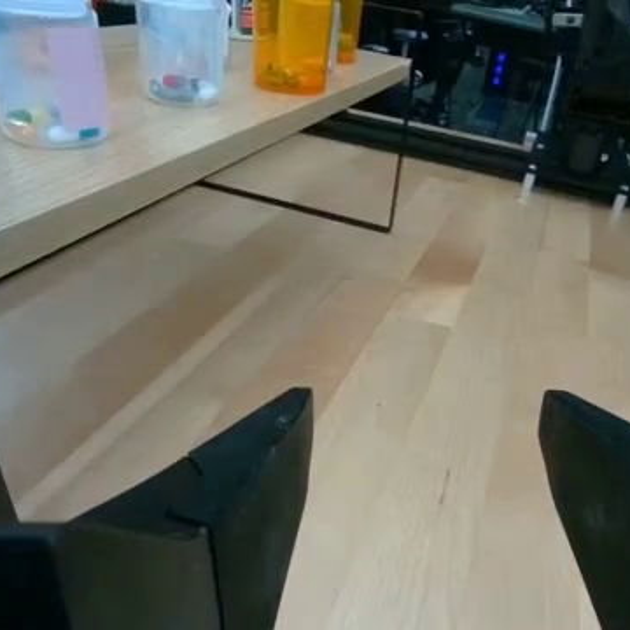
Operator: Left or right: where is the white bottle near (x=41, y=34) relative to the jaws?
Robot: left
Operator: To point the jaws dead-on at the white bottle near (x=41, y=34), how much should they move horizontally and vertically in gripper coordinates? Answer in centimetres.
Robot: 11.6 centimetres left, 8.0 centimetres up
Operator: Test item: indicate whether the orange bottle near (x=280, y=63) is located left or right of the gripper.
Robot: left
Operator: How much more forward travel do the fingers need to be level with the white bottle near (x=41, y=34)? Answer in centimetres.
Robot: about 9.9 centimetres
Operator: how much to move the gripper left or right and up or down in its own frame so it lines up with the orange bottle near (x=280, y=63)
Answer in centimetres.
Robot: 6.1 centimetres left, 8.1 centimetres up
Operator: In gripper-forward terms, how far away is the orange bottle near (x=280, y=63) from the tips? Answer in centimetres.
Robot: about 22.7 centimetres
